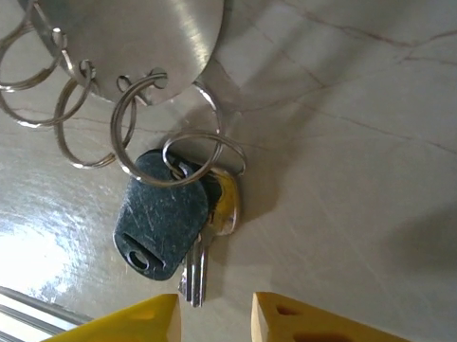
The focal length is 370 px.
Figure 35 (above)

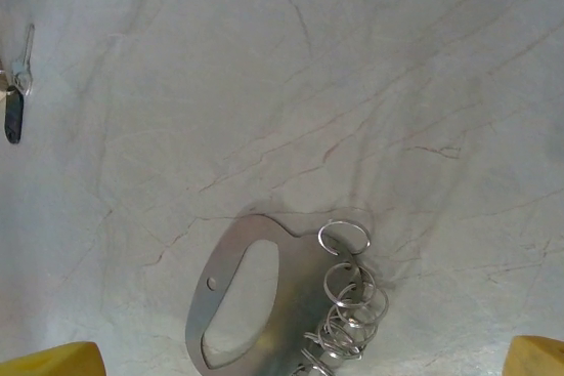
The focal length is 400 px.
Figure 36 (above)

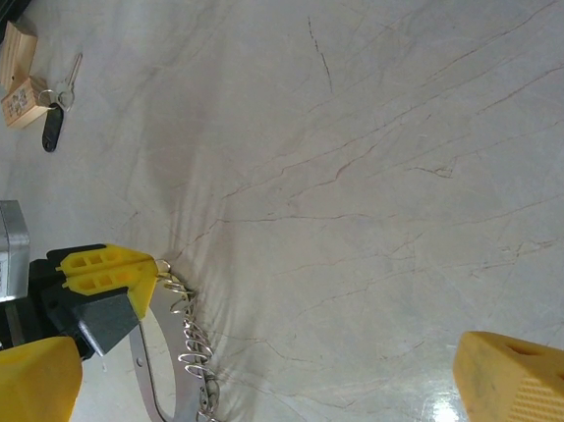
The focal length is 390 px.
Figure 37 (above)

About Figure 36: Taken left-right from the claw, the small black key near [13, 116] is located 23.1 cm left.
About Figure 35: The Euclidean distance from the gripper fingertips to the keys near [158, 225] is 2.6 cm.
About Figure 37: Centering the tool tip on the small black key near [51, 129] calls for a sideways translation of 19.8 cm left.
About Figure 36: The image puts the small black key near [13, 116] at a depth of 32.1 cm.
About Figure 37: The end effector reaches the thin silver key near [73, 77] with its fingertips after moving 16.6 cm left, 2.9 cm up and 28.4 cm forward.
